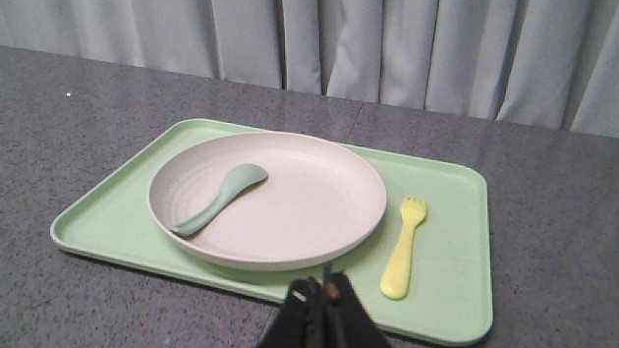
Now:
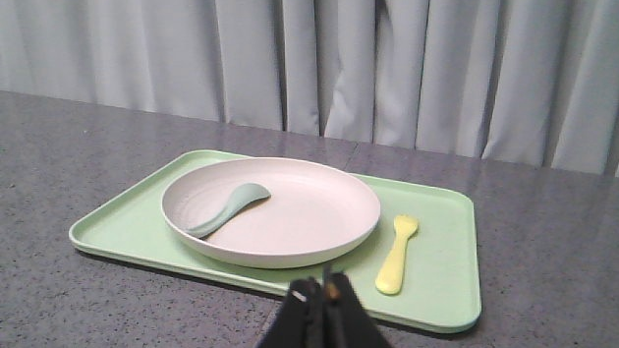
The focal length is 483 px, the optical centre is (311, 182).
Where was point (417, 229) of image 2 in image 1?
[425, 216]
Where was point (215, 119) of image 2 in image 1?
[209, 75]
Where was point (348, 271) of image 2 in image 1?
[349, 270]
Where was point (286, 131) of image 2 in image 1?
[285, 89]
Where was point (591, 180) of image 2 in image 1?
[614, 146]
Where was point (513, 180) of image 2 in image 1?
[529, 148]
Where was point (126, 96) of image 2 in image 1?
[112, 49]
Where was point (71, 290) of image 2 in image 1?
[54, 298]
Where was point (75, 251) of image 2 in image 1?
[58, 249]
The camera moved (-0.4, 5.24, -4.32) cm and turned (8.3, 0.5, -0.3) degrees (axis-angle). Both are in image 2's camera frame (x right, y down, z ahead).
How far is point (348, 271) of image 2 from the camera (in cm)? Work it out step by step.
Same point in image 1: (349, 270)
Lens distortion: small
Without the rotation = (349, 270) rotated by (-8.3, -0.5, 0.3) degrees = (345, 345)
Parallax in y = 345 - 271 = 74 px
Pixels from centre = 345 - 182 = 163 px
Depth = (focal length · move down - pixels from centre · move ahead) / parallax = (483 · 5.24 - 163 · (-4.32)) / 74 = (2530.92 - (-704.16)) / 74 = 3235.08 / 74 = 43.7 cm
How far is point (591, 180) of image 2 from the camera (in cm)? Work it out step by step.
Same point in image 1: (614, 146)
Lens distortion: small
Without the rotation = (614, 146) rotated by (-8.3, -0.5, 0.3) degrees = (608, 218)
Parallax in y = 218 - 180 = 38 px
Pixels from centre = 218 - 182 = 36 px
Depth = (focal length · move down - pixels from centre · move ahead) / parallax = (483 · 5.24 - 36 · (-4.32)) / 38 = (2530.92 - (-155.52)) / 38 = 2686.44 / 38 = 70.7 cm
